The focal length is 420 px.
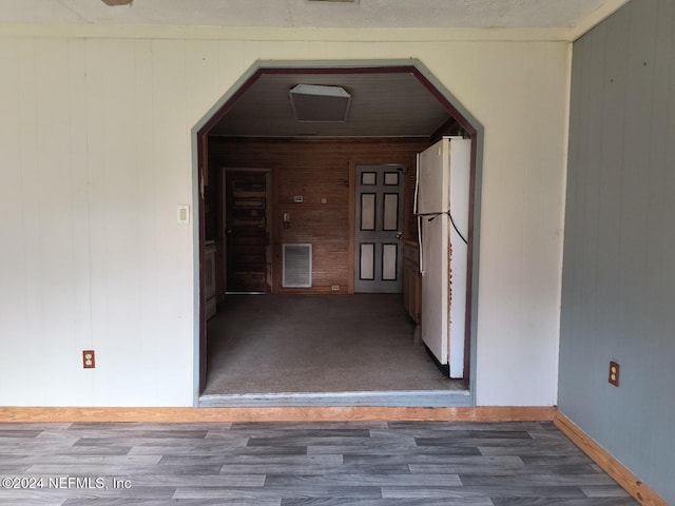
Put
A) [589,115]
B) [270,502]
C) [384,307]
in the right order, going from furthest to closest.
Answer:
[384,307] > [589,115] > [270,502]

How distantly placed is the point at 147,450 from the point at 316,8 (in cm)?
266

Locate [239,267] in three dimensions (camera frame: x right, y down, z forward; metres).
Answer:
(-1.53, 0.22, 6.61)

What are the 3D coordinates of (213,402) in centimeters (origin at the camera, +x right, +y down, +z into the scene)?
(-80, 97, 272)

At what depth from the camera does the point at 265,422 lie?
272cm

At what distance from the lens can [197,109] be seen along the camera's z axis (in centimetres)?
262

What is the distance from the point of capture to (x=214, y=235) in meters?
5.85

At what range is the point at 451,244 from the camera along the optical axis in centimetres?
294

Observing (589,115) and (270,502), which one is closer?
(270,502)

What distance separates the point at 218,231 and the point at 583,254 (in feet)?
16.3

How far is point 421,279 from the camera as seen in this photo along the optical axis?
13.6ft

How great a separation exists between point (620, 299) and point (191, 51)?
280 centimetres

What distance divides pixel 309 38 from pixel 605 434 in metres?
2.82

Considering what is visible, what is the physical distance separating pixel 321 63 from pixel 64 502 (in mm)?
2703

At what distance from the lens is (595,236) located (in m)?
2.34

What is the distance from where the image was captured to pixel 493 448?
2420 mm

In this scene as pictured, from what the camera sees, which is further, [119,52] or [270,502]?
[119,52]

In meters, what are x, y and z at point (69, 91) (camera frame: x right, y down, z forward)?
(-1.66, -1.00, 2.60)

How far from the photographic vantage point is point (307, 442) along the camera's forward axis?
2.48 meters

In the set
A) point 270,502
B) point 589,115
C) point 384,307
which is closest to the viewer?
point 270,502

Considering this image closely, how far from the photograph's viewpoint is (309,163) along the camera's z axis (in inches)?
256

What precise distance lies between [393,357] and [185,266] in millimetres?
1821

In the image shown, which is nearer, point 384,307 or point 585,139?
point 585,139
